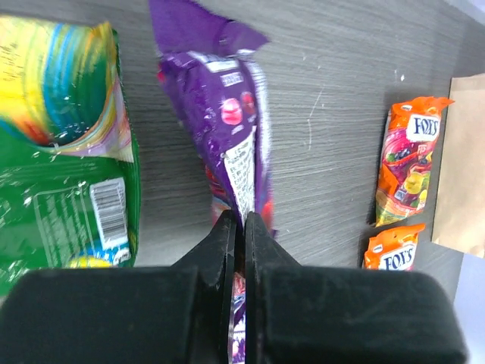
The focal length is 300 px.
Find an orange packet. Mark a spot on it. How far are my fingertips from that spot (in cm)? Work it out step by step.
Where the fingertips would meet: pixel (238, 217), depth: about 14.9 cm
Orange packet: pixel (413, 125), depth: about 35.2 cm
Forward = object depth - fingertip depth = 35.2 - 14.9 = 20.3 cm
Right of the fingertips: about 20.6 cm
Down from the fingertips: about -8.6 cm
Straight-line distance = sqrt(forward^2 + right^2 + down^2) = sqrt(20.3^2 + 20.6^2 + (-8.6)^2) = 30.2 cm
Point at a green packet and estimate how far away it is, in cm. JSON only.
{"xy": [70, 163], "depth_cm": 14.1}
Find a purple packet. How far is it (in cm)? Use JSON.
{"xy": [186, 26], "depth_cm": 13.0}
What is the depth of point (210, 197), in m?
0.227
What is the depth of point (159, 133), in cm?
19.3
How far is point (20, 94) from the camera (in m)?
0.125
